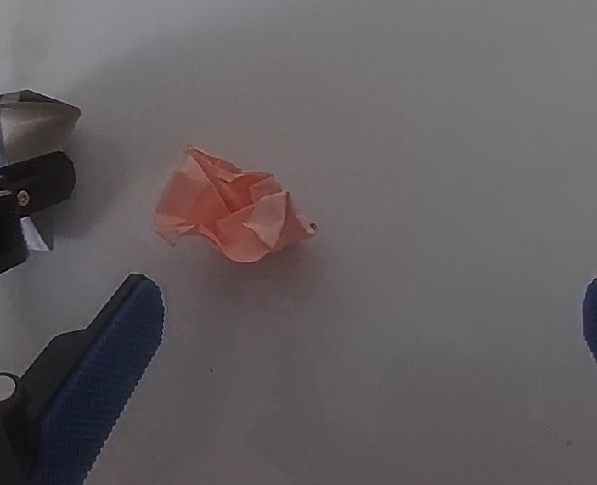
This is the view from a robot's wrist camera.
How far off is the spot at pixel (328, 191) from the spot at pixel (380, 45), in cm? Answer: I get 6.0cm.
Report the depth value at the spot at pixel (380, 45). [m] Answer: That's 0.181m.
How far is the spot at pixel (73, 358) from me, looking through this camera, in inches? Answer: Somewhere near 3.4in.
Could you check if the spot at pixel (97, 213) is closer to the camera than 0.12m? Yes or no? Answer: no
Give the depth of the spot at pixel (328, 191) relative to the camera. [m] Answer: Estimated at 0.170m.
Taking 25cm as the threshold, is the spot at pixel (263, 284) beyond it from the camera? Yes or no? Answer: no
